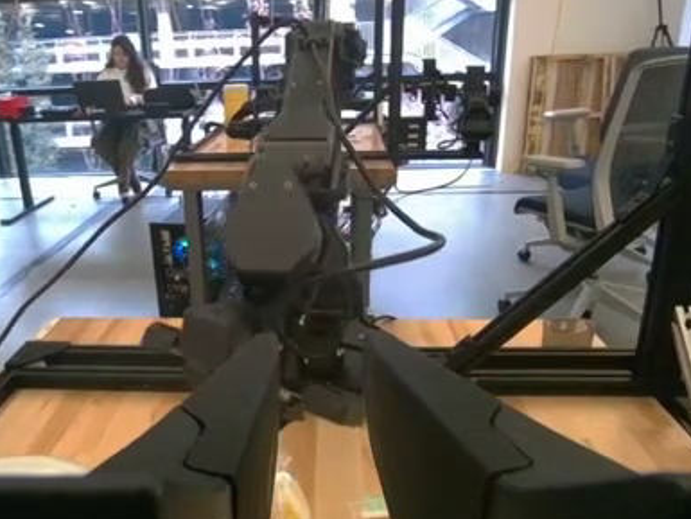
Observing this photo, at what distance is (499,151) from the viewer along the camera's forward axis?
180.25 inches

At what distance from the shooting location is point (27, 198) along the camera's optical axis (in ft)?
13.43

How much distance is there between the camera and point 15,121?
143.49 inches

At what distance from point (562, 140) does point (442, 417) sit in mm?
3937

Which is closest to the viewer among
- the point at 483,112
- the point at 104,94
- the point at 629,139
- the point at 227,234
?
the point at 227,234

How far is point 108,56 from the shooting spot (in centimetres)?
402.0

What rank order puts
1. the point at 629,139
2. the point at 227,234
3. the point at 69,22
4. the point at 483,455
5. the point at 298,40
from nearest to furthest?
the point at 483,455 < the point at 227,234 < the point at 298,40 < the point at 629,139 < the point at 69,22

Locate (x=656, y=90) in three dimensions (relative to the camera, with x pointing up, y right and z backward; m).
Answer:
(0.603, 1.096, -2.205)

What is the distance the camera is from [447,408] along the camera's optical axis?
0.248 feet

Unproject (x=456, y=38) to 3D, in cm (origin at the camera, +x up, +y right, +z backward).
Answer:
(166.6, 82.2, -448.9)

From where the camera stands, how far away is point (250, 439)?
0.214 ft

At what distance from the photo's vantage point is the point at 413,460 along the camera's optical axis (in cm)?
8.1

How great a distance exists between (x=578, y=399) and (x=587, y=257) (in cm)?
16.0

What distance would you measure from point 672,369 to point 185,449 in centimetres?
68.9

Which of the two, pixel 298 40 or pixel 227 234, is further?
pixel 298 40

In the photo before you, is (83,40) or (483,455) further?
(83,40)

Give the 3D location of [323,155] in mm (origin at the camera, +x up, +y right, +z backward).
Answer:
(80, -18, -446)

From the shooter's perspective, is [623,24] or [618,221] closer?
[618,221]

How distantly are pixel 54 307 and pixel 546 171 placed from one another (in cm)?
224.4

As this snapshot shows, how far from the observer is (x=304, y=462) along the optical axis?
1.795ft

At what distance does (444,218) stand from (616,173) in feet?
5.12

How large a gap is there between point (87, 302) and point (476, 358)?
2493 millimetres

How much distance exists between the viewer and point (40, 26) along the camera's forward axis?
4.14 meters
